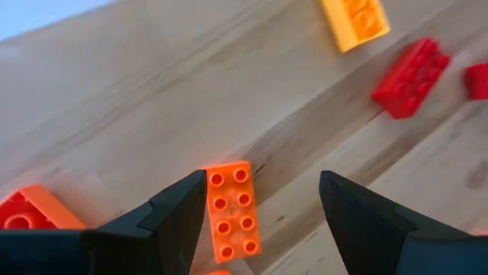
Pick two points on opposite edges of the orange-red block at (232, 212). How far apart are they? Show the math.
Physical span ≈ 6.5 cm
Opposite edges: (225, 164), (239, 257)
Apparent span = sqrt((239 - 225)^2 + (257 - 164)^2) = 94 px
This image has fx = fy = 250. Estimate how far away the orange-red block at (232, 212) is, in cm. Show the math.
Distance = focal length * physical span / apparent span = 250 * 6.5 / 94 = 17.3 cm
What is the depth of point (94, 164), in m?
0.165
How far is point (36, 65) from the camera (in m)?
0.159
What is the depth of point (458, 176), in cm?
22.9
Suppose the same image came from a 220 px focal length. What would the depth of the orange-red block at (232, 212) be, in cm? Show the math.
Distance = focal length * physical span / apparent span = 220 * 6.5 / 94 = 15.2 cm
